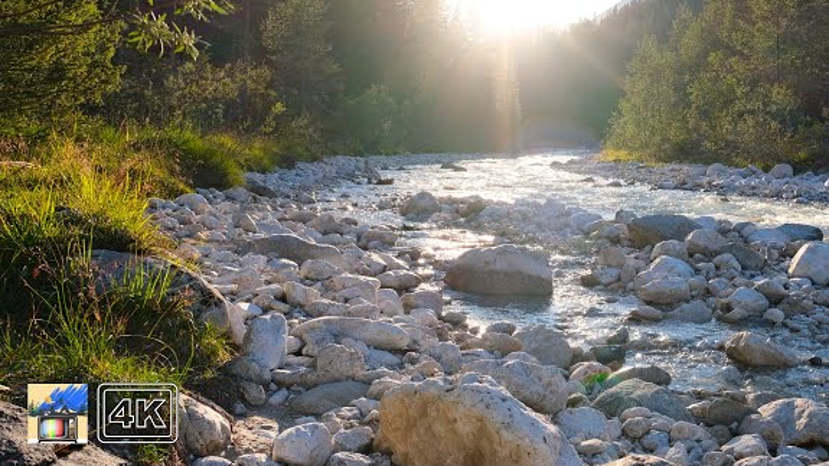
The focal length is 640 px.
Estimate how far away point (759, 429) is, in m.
3.523
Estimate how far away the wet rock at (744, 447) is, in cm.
323.6
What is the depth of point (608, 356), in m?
5.188
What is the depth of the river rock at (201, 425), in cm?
276.0
